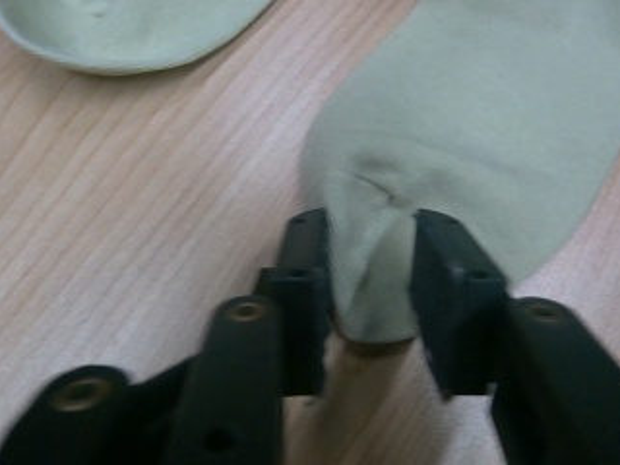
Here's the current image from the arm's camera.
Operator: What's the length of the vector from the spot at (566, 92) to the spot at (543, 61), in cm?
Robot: 1.3 cm
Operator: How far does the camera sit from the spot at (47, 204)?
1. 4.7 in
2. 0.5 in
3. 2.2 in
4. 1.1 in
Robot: 1. 4.7 in
